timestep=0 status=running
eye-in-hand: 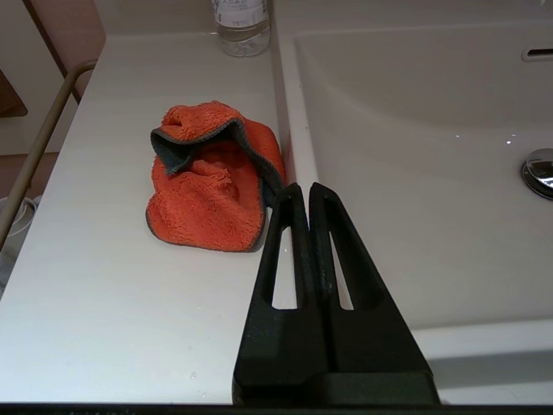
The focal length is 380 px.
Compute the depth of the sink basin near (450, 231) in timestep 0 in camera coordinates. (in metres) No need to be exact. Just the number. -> 0.37
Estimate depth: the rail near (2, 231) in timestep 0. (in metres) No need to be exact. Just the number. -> 0.33
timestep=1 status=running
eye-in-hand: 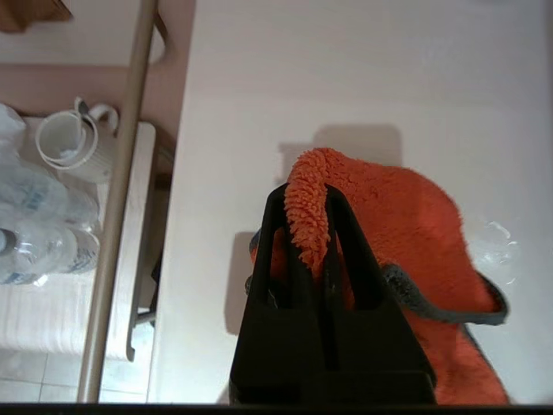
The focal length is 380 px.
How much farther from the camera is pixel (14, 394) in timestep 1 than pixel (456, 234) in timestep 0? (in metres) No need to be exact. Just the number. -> 0.63
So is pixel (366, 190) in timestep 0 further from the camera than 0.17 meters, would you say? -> yes
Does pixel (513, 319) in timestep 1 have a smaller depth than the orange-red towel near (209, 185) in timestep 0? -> yes
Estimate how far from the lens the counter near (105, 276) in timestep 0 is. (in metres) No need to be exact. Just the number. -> 0.28
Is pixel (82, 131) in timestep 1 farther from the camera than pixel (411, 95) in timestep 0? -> yes
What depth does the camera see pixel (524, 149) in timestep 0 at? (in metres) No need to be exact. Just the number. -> 0.45
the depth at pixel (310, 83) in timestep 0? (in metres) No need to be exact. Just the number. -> 0.40
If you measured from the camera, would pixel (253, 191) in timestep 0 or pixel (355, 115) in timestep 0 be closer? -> pixel (253, 191) in timestep 0
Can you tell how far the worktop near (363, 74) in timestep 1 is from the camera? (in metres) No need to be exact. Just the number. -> 0.23
